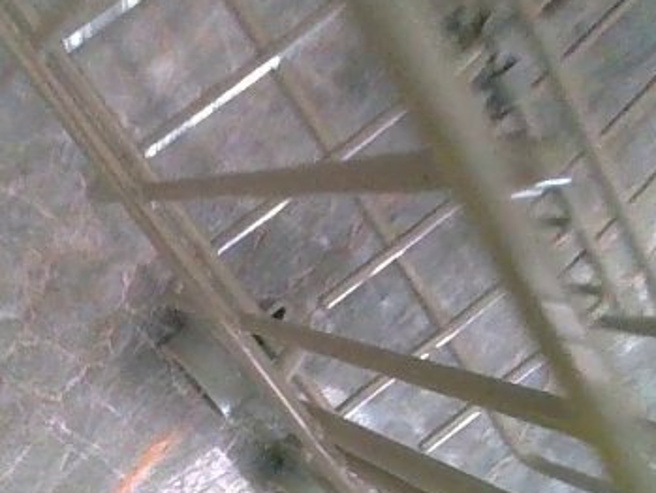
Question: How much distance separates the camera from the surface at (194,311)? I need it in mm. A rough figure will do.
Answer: 210

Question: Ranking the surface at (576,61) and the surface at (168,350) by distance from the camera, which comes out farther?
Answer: surface at (576,61)

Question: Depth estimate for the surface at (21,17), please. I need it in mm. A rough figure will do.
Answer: 184

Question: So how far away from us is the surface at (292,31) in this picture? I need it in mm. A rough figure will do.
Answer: 223

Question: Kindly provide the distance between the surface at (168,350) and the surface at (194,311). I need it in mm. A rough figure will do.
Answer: 14

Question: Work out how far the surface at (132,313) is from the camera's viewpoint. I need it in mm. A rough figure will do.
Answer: 201

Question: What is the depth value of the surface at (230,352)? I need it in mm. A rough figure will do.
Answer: 214

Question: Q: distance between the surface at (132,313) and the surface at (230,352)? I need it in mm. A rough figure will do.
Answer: 32

